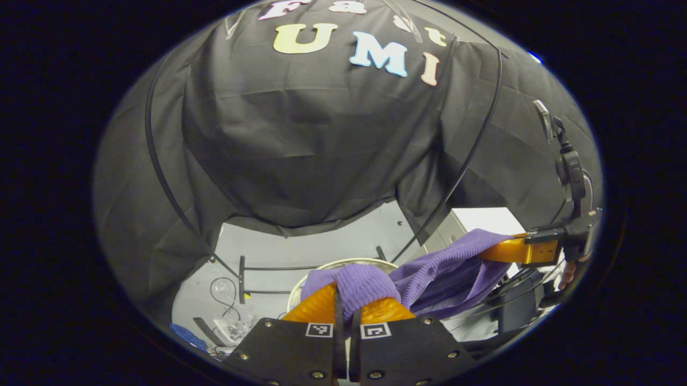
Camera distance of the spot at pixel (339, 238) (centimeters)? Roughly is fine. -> Approx. 125 centimetres
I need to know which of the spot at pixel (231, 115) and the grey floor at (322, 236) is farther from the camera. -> The grey floor at (322, 236)
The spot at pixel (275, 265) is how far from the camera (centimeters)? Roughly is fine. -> Approx. 105 centimetres
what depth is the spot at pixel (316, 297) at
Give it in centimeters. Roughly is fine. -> Approx. 10 centimetres
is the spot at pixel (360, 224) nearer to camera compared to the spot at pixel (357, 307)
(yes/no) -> No
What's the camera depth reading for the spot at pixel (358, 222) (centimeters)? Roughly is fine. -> Approx. 136 centimetres
